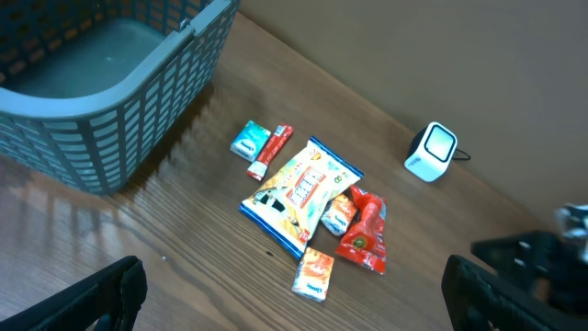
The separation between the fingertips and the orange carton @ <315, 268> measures 42.9 cm.
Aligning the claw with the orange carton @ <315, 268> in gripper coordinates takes 3.6 cm right and 30.2 cm down.
